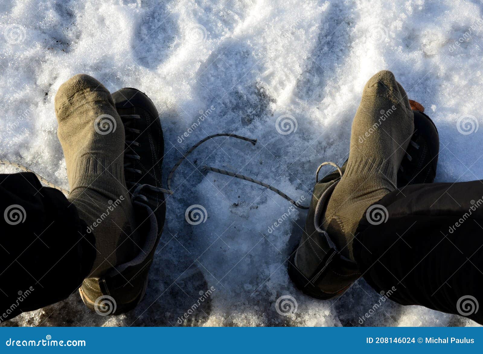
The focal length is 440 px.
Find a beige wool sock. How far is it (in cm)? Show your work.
Location: (96, 167)
Opposite edges: (79, 74), (115, 263)
Size in pixels = sqrt((115 - 79)^2 + (263 - 74)^2) = 192 px
Real size: about 24.9 cm
Distance = focal length * real size / size in pixels = 440 * 24.9 / 192 = 57.1 cm
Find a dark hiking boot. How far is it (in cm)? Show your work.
Location: (143, 200)
Opposite edges: (119, 312), (147, 96)
Size in pixels = sqrt((147 - 119)^2 + (312 - 96)^2) = 218 px
Real size: about 28.6 cm
Distance = focal length * real size / size in pixels = 440 * 28.6 / 218 = 57.7 cm
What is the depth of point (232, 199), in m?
0.63
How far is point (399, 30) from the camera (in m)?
0.66
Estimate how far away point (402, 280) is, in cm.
41.5
